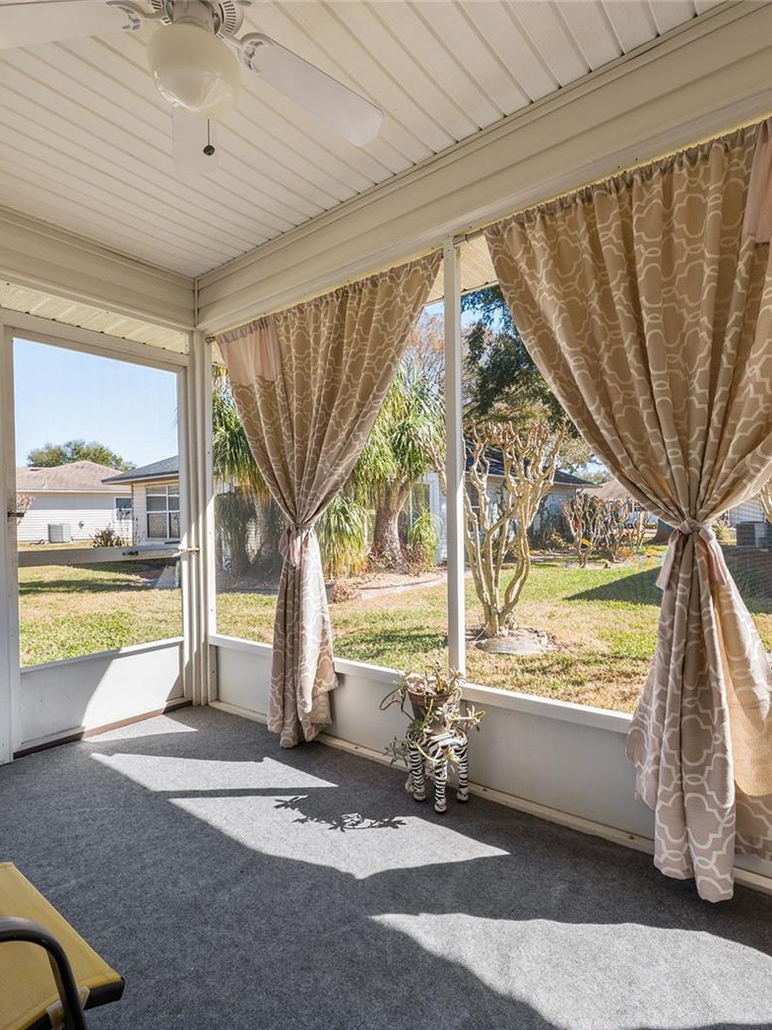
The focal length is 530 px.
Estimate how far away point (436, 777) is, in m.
1.963
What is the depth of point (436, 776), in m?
1.963
